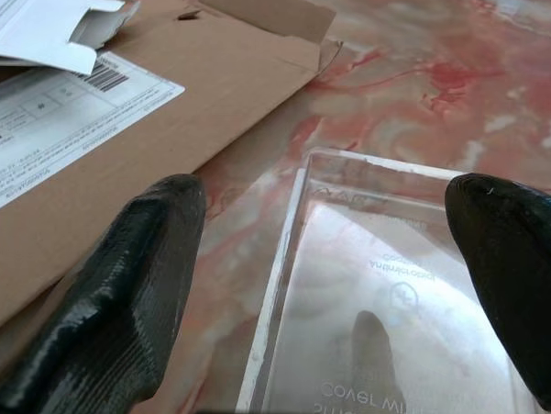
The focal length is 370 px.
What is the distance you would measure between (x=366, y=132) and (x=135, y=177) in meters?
0.130

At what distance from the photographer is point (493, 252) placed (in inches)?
3.20

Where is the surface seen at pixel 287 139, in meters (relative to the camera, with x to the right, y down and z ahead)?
(0.006, -0.037, 0.205)

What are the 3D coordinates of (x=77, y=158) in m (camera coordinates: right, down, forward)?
(-0.091, -0.022, 0.168)

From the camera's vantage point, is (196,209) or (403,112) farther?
(403,112)

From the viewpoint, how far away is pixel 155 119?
189mm

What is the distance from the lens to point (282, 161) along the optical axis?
194 mm

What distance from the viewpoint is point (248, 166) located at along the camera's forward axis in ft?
0.626

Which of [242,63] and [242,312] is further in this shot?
[242,63]

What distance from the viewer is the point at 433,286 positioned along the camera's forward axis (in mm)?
158

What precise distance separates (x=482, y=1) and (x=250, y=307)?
1.186 feet

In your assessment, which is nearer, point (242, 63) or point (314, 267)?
point (314, 267)

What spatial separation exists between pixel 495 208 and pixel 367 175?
0.369 ft

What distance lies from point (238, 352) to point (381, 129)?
0.148 m

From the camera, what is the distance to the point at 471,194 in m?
0.089

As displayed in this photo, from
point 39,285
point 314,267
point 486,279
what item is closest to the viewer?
point 486,279

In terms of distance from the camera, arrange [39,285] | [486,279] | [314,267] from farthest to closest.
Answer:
[314,267]
[39,285]
[486,279]

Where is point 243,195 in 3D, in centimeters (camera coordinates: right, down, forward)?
(-1.6, -0.6, 17.9)

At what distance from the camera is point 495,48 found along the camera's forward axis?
291 millimetres

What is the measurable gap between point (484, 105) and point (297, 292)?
0.609 feet

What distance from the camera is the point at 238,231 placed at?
6.60 inches

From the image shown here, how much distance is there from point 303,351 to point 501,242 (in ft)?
0.277

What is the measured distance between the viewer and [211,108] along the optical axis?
0.643 ft
